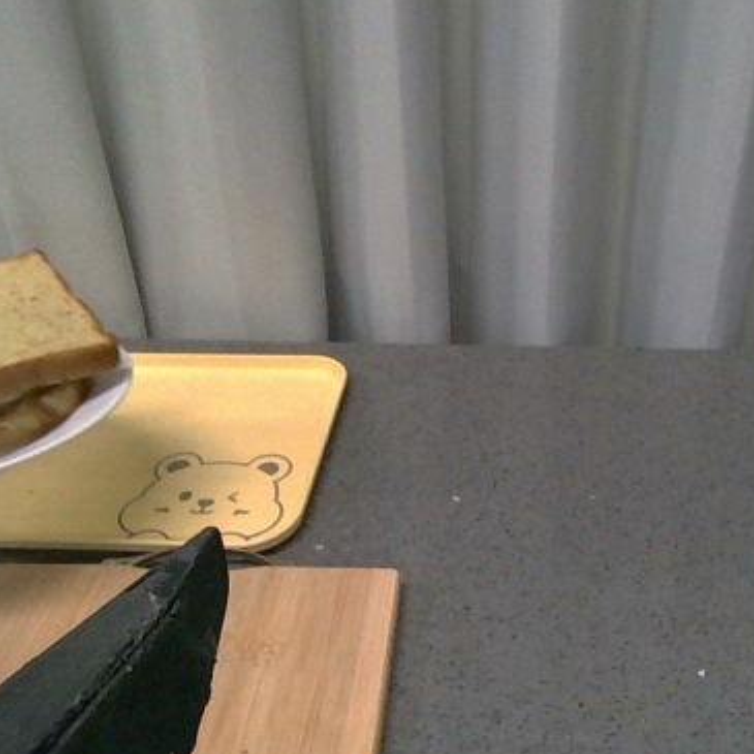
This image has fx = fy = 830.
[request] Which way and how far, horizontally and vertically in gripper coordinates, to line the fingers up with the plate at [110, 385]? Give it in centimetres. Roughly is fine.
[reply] left 22, down 17
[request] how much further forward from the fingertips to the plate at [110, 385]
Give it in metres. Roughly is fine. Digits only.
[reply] 0.32
